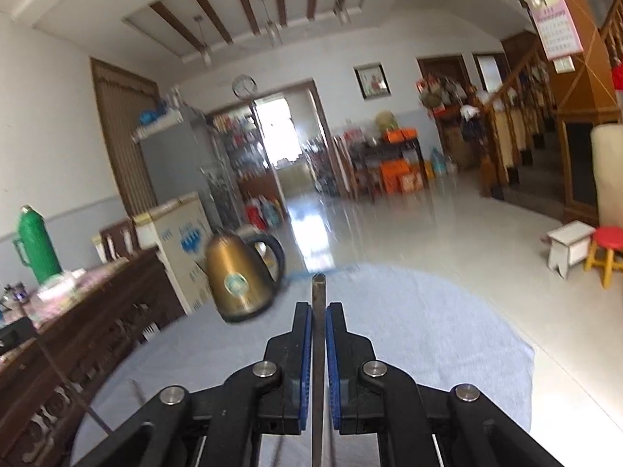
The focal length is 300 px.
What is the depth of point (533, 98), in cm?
243.2
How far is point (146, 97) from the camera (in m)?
3.117
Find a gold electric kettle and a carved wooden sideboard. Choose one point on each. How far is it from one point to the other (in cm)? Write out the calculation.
Gold electric kettle: pixel (243, 287), depth ~ 68.9 cm
Carved wooden sideboard: pixel (97, 333), depth ~ 59.2 cm
Difference in the image plane ~ 41.5 cm
Depth difference = 68.9 - 59.2 = 9.7 cm
Total distance = sqrt(difference in the image plane**2 + depth difference**2) = sqrt(41.5**2 + 9.7**2) = 42.6 cm
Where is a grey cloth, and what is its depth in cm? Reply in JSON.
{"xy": [426, 326], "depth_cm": 49.9}
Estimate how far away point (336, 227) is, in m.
3.428
